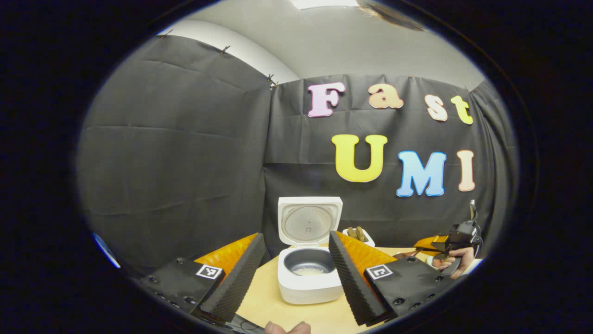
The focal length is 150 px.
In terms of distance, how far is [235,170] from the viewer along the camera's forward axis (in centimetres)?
89.5

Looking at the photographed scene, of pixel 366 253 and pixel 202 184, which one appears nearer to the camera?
pixel 366 253

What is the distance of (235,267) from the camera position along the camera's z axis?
74 millimetres

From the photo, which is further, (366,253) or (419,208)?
(419,208)

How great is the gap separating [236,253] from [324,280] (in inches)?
15.39

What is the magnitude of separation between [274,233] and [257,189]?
427mm

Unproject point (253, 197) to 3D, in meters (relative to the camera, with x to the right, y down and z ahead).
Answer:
(-0.312, 0.219, 1.015)

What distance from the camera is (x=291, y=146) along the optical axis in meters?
1.087

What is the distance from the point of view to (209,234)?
0.678 meters

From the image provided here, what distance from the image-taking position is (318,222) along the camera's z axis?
58.8 cm

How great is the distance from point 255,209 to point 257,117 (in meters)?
0.804

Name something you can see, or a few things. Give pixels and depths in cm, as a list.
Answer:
- cooker (308, 278): 33.5 cm

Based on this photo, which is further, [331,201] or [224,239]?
[224,239]

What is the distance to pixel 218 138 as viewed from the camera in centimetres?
78.1

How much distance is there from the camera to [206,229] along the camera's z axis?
0.669m

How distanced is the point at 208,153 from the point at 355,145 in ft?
2.929

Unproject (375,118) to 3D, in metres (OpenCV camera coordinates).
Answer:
(0.524, -0.393, 0.832)

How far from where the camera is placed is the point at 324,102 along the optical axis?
3.339ft
